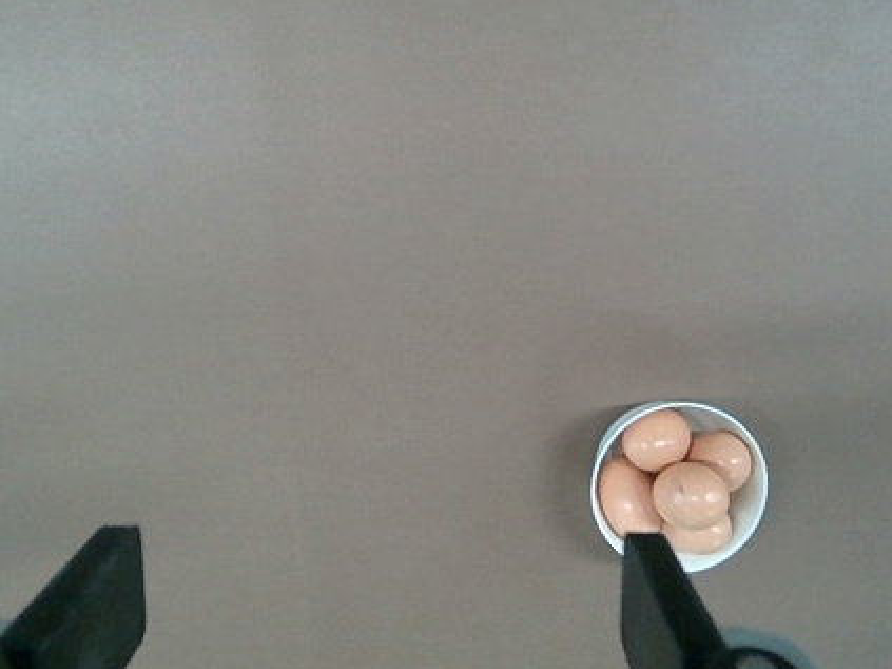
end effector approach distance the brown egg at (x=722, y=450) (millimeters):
366
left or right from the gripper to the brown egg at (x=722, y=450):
right
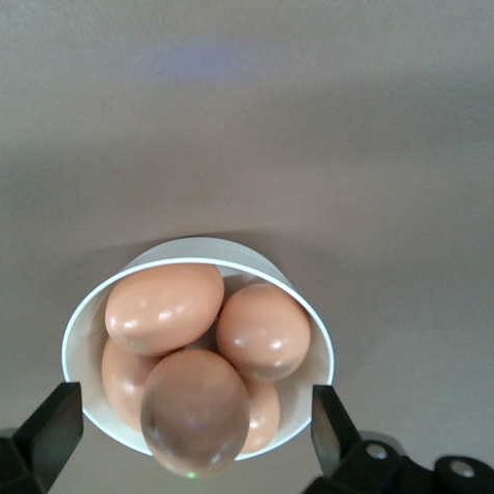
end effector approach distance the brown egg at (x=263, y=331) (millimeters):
6
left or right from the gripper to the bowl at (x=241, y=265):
right
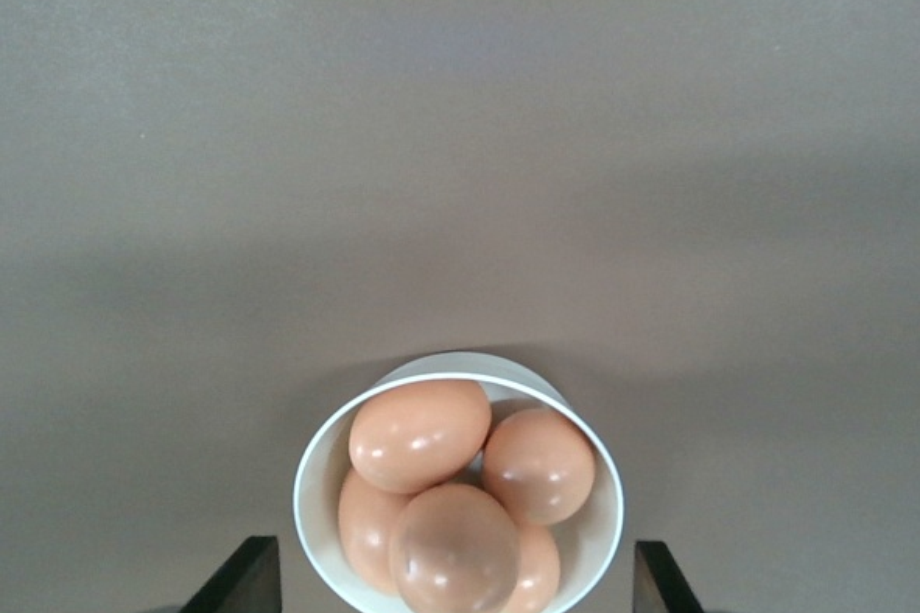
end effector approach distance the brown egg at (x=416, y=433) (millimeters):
44
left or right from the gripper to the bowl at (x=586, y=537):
right
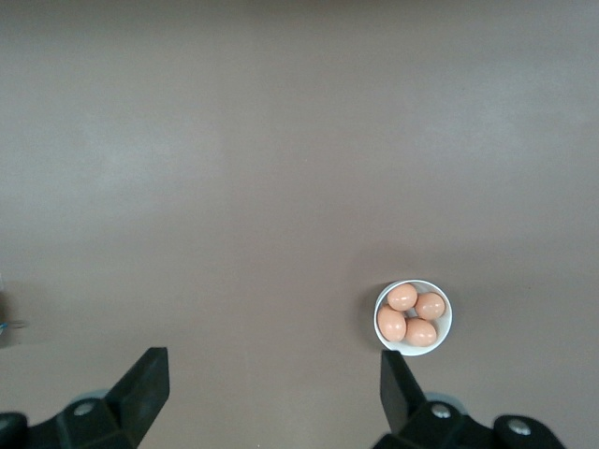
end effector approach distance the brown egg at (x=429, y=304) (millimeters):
367
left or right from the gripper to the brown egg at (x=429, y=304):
right
